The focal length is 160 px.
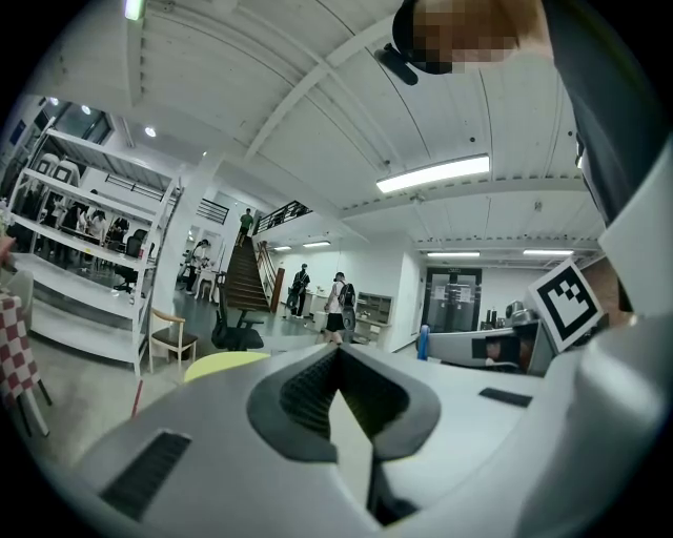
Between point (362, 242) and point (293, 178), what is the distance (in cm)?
236.7

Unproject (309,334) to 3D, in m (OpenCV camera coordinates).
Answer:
(-0.495, 1.246, 2.788)

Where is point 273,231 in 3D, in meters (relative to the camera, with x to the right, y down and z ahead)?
(-2.060, -1.195, 4.957)

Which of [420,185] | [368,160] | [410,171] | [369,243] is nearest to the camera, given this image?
[410,171]

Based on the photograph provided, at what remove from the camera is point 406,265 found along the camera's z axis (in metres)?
3.442

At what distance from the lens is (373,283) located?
3.539 meters

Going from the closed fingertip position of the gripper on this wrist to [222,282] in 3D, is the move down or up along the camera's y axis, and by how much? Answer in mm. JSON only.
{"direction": "down", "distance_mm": 101}

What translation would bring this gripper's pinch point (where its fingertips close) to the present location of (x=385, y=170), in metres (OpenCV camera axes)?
(0.622, -1.305, 1.693)

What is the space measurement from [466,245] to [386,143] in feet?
9.831

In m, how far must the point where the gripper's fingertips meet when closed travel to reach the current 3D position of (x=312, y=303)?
4.495

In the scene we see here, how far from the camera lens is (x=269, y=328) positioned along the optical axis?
2.553 meters

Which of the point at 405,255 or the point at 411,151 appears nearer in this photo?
the point at 411,151

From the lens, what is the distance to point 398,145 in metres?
1.400

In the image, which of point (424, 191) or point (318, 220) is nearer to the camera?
point (424, 191)

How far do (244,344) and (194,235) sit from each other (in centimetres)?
555.7

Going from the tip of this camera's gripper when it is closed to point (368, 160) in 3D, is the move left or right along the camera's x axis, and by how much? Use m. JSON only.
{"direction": "right", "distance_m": 0.385}

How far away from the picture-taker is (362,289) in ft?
12.101

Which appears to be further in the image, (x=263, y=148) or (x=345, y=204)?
(x=345, y=204)

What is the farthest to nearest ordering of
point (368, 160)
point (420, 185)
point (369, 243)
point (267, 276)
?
point (267, 276) → point (369, 243) → point (420, 185) → point (368, 160)

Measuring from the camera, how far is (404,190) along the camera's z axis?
6.923 feet

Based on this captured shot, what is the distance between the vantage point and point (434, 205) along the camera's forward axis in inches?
88.92

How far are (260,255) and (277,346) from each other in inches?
133.43

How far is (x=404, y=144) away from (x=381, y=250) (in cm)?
248.2

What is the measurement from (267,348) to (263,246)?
3.559 meters

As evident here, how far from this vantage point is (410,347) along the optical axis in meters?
3.770

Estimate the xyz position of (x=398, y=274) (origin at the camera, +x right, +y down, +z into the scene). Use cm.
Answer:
(131.2, 14.9, 324.1)

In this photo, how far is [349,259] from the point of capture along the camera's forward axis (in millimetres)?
4188
